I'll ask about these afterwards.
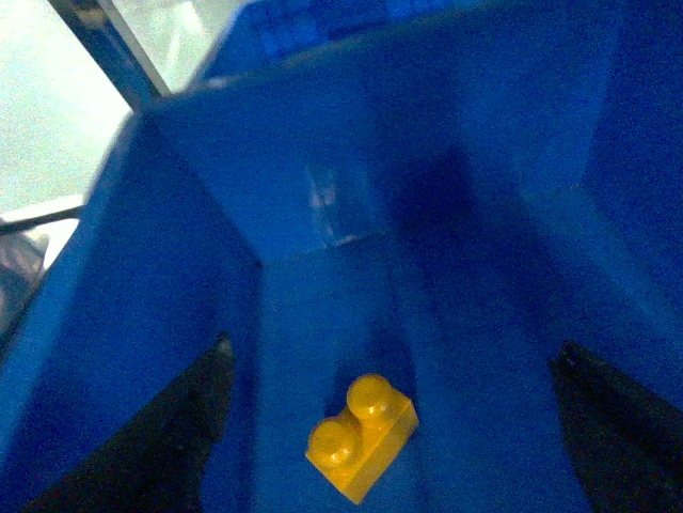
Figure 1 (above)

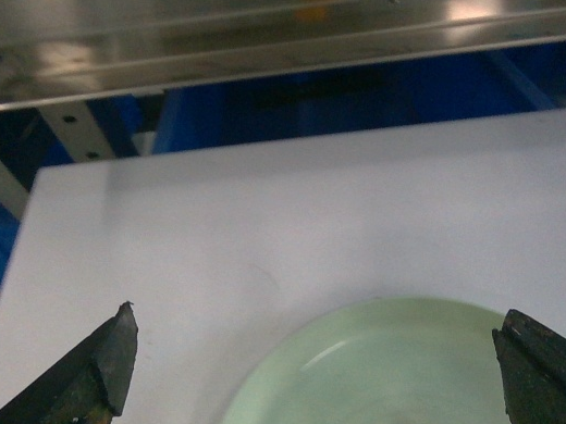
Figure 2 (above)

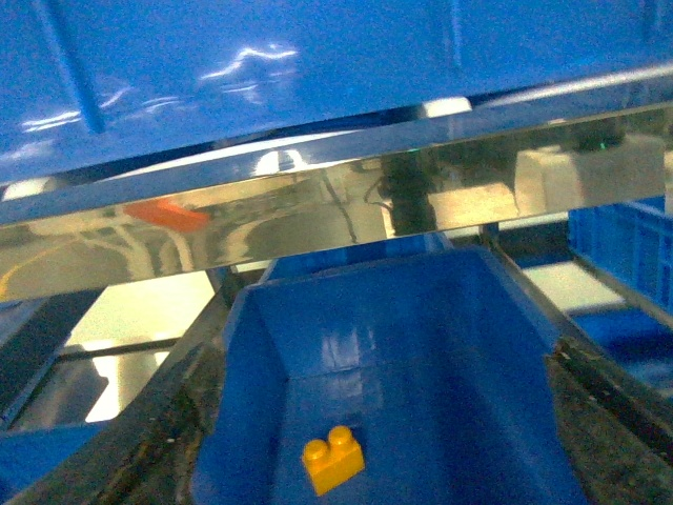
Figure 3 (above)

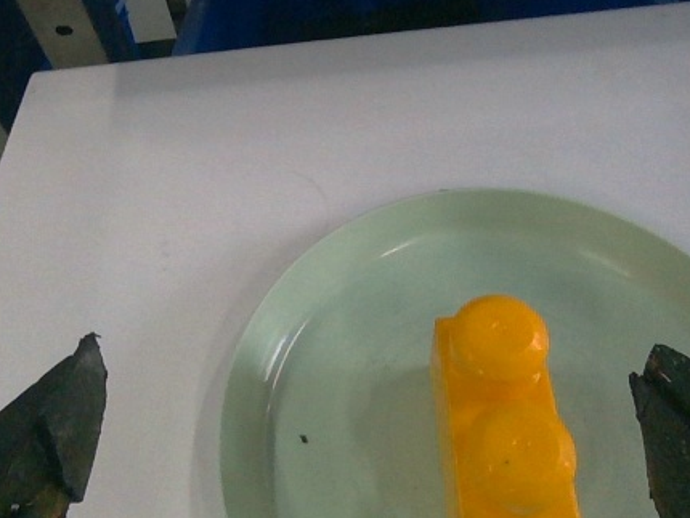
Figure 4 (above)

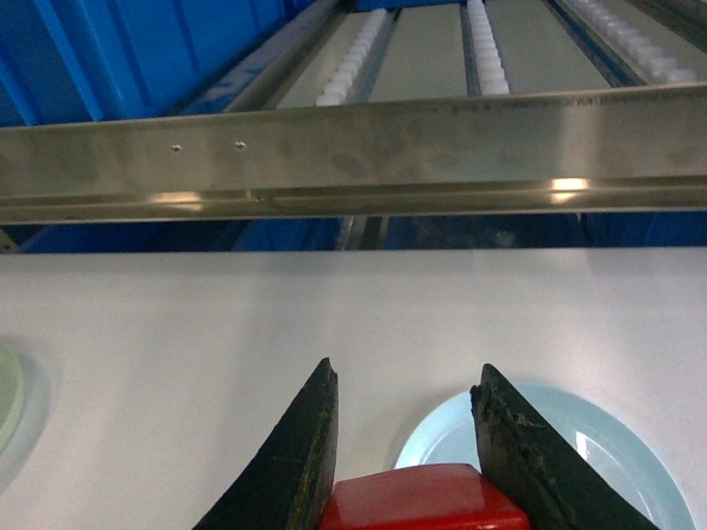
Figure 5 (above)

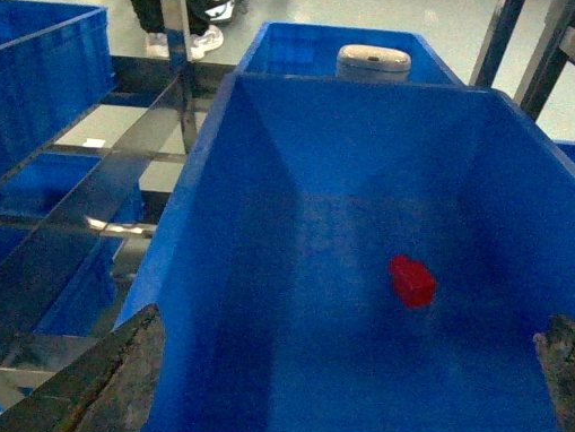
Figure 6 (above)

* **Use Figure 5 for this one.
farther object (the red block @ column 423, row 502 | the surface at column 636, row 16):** the surface at column 636, row 16
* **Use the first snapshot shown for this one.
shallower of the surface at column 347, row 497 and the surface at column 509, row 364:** the surface at column 347, row 497
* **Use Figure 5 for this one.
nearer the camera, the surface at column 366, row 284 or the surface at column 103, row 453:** the surface at column 103, row 453
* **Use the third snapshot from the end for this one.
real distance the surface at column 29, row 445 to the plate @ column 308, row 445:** 15.0 centimetres
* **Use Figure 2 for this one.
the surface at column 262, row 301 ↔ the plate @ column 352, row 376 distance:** 6.1 centimetres
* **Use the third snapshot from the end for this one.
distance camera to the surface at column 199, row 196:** 29.5 centimetres
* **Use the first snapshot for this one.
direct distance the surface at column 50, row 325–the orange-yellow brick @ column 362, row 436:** 16.3 centimetres
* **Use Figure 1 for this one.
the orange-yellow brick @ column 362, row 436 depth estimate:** 24.4 centimetres
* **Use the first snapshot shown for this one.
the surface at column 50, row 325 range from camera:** 18.3 centimetres
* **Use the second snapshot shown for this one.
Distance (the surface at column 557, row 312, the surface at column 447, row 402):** 7.7 centimetres
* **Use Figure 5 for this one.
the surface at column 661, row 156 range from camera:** 33.9 centimetres
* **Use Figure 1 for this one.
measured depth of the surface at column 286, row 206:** 37.4 centimetres
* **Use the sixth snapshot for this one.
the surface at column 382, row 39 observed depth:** 95.4 centimetres
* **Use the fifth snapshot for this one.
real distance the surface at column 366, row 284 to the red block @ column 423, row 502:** 39.4 centimetres
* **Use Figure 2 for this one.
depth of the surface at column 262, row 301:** 23.5 centimetres
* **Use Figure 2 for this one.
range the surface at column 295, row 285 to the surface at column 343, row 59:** 12.1 centimetres
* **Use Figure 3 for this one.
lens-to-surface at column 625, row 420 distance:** 7.5 centimetres
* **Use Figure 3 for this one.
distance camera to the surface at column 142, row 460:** 6.7 centimetres
